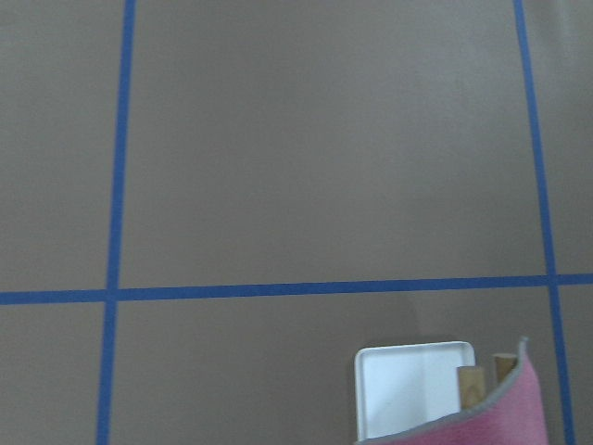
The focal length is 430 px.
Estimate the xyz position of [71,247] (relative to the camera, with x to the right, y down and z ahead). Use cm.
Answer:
(-18.9, 1.8, 36.1)

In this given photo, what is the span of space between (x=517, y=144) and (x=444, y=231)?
0.402ft

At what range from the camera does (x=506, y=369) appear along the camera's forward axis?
0.279 m

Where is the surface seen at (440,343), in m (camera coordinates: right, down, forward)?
(0.127, 0.105, 0.380)

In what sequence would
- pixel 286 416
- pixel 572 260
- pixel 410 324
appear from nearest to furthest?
1. pixel 286 416
2. pixel 410 324
3. pixel 572 260

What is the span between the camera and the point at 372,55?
429mm

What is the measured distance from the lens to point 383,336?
381 mm

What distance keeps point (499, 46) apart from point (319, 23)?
0.192 m

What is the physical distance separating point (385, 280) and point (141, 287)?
0.213 meters

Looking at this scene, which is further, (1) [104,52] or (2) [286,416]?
(1) [104,52]

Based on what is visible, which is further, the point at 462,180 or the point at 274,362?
the point at 462,180

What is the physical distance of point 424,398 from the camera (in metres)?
0.374

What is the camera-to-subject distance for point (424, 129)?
1.384ft

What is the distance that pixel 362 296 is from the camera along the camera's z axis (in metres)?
0.385

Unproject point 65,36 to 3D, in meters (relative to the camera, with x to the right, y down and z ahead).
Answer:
(-0.212, -0.173, 0.393)

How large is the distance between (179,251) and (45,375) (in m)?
0.141

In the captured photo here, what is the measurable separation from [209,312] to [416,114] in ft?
0.889

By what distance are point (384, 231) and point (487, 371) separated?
15.5 centimetres

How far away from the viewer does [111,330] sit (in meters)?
0.354

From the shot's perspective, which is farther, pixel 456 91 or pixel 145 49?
pixel 456 91

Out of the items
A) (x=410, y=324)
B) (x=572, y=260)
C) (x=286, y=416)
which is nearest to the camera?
(x=286, y=416)

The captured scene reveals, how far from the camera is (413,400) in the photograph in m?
0.373

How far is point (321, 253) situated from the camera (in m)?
0.387
